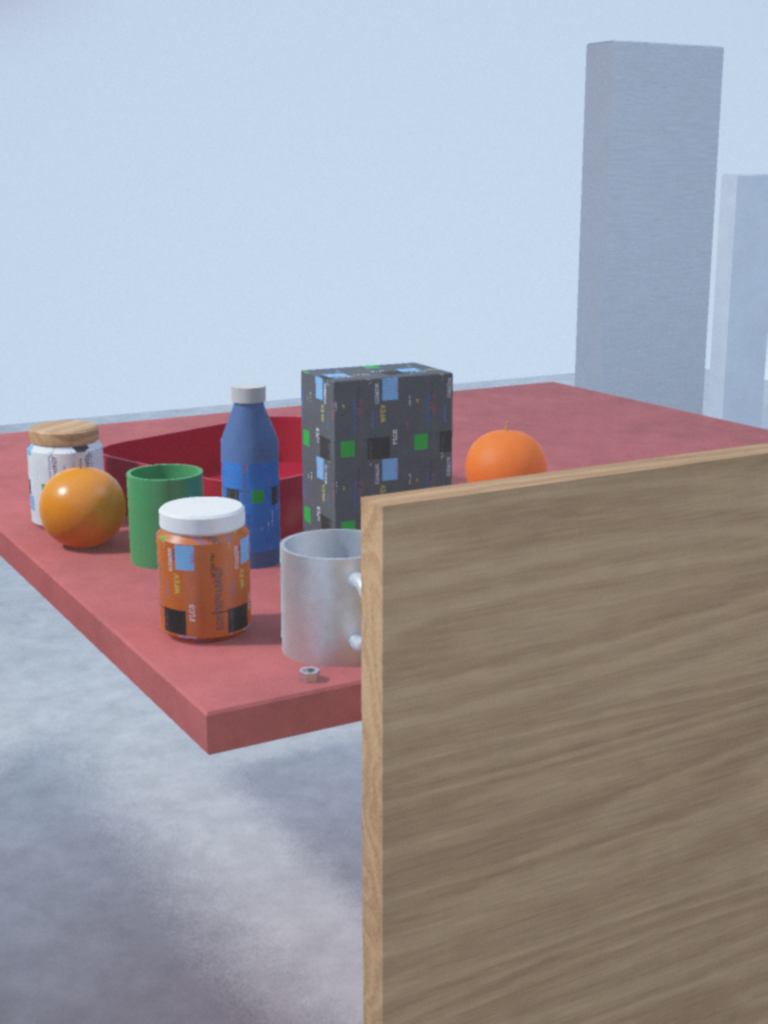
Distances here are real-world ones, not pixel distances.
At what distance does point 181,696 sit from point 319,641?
10.3cm

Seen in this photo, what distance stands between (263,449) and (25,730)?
1582 millimetres

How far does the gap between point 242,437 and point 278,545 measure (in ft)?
0.341

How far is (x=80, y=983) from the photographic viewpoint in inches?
69.06

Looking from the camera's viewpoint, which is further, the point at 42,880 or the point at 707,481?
the point at 42,880

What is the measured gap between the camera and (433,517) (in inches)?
24.17

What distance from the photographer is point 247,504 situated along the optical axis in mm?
1151

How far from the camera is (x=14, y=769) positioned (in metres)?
2.377

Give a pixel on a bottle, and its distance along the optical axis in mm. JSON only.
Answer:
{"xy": [253, 471], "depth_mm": 1145}

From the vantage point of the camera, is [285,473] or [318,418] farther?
[285,473]

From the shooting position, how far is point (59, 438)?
1262 millimetres

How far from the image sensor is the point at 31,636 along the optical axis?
305.2 centimetres

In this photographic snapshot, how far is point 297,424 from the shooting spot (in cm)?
156.2

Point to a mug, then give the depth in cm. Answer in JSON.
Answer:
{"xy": [321, 597], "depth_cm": 92.6}

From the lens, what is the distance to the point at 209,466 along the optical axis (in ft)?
4.967

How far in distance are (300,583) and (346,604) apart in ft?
0.115

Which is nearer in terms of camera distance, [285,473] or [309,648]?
[309,648]

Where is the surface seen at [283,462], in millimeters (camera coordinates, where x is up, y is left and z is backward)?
(58, 117, -1573)

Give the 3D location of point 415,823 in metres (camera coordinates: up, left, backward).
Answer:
(-0.150, -0.015, -0.647)
